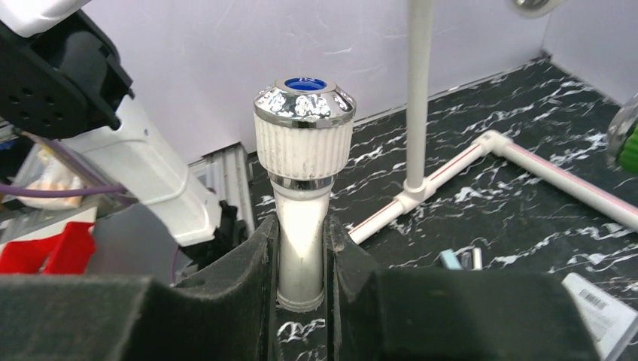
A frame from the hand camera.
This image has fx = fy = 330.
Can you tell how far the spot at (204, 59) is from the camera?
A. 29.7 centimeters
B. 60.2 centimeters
B
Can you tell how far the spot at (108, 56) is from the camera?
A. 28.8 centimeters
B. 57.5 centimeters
A
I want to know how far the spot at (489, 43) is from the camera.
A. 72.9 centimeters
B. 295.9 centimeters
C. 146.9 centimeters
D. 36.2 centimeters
A
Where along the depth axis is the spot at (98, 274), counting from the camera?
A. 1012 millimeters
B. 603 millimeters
B
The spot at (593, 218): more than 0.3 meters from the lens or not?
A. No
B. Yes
B
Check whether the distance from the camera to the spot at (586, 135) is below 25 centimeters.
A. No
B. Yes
A
